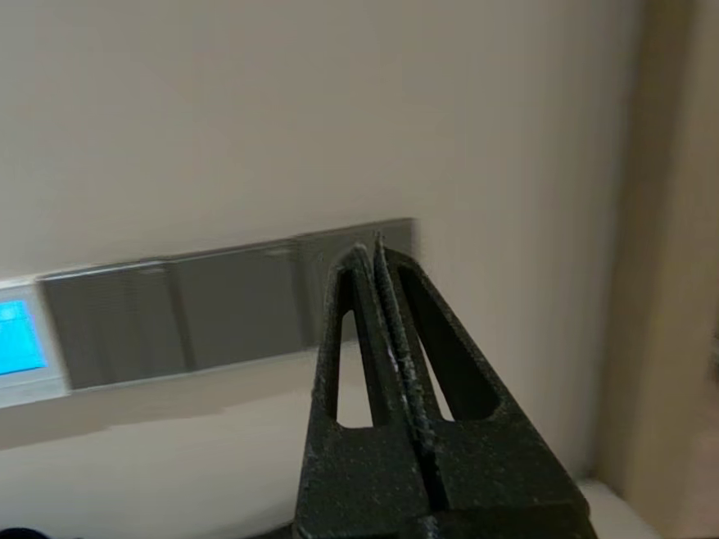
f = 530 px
<question>Find the true width of the dark grey switch plate located at <244, 320>. In mm, please. Number only.</question>
<answer>77</answer>
<question>Give me the depth of the dark grey switch plate located at <244, 320>. In mm, please. Number only.</question>
<answer>364</answer>
